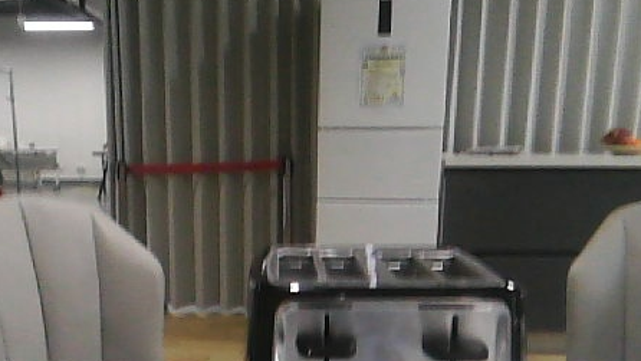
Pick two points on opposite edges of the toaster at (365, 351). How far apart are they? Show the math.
Actual size ≈ 24.9 cm
Endpoints: (248, 348), (523, 356)
Size in the image = √((523 - 248)² + (356 - 348)²) = 275 px
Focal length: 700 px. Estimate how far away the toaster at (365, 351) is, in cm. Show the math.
Depth = focal length × actual size / size in the image = 700 × 24.9 / 275 = 63.4 cm
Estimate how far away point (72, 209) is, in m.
1.66
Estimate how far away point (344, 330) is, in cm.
63.8
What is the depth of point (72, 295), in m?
1.63
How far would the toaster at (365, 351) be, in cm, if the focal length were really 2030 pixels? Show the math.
Depth = focal length × actual size / size in the image = 2030 × 24.9 / 275 = 183.8 cm
